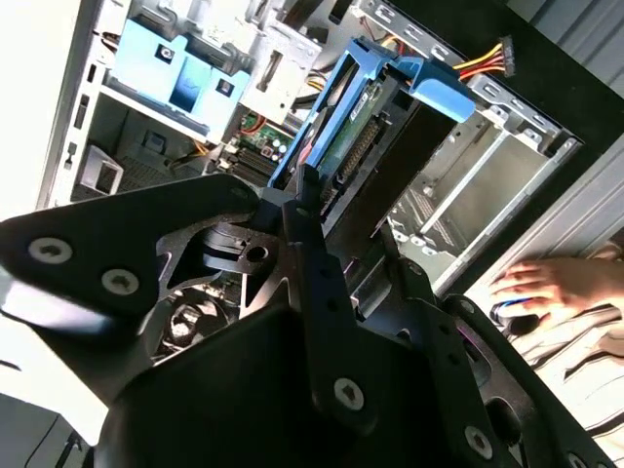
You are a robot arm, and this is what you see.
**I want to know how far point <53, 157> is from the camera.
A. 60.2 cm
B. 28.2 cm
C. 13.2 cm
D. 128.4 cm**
B. 28.2 cm

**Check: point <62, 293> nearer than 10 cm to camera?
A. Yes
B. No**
A. Yes

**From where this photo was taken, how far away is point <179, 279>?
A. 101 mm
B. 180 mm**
A. 101 mm

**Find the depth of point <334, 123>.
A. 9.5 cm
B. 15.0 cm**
B. 15.0 cm

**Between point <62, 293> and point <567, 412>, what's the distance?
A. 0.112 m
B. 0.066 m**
A. 0.112 m

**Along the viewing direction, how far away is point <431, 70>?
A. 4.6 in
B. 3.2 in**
A. 4.6 in

